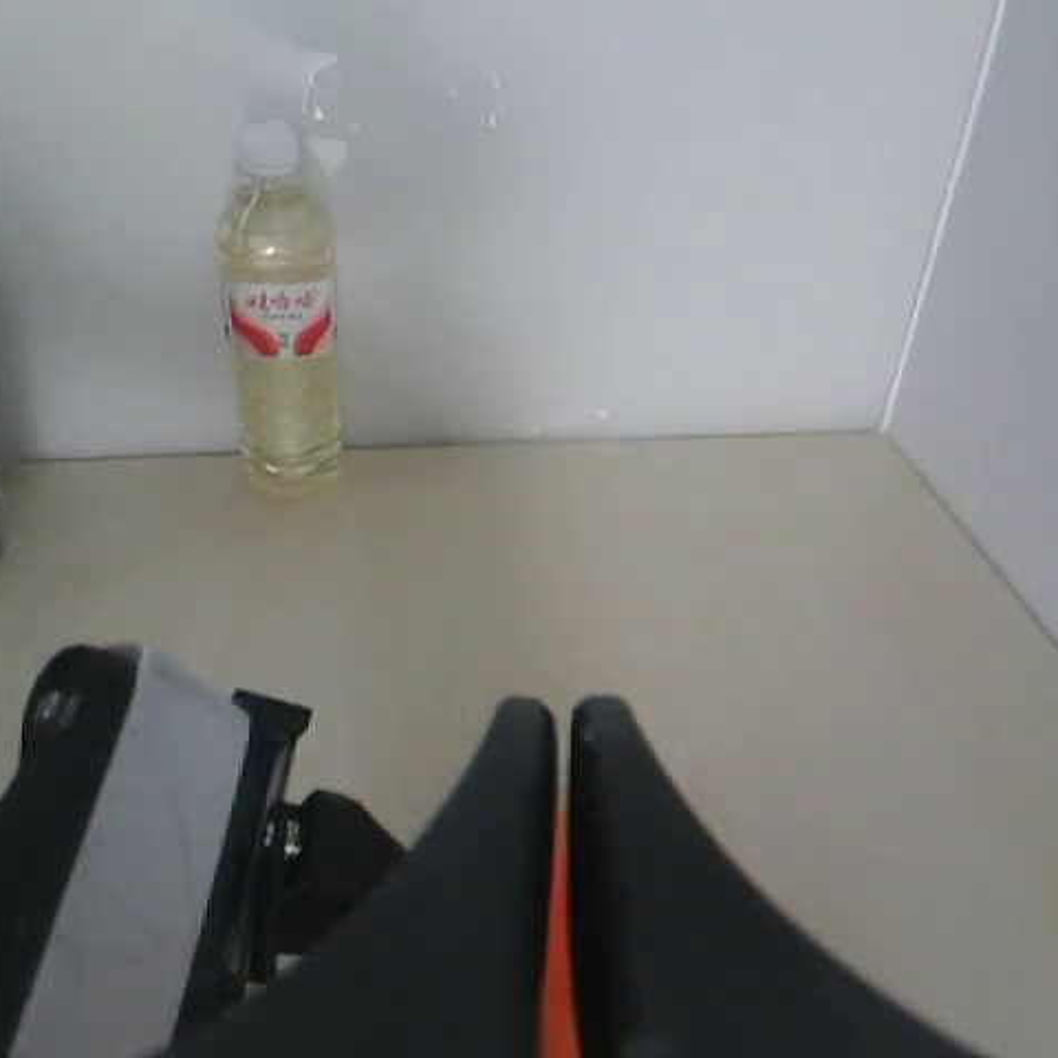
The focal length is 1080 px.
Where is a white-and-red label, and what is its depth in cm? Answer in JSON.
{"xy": [278, 320], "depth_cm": 59.6}
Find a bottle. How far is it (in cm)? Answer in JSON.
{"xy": [272, 232], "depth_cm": 57.8}
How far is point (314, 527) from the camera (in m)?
0.653
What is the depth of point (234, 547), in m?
0.631
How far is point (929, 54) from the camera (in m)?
0.652
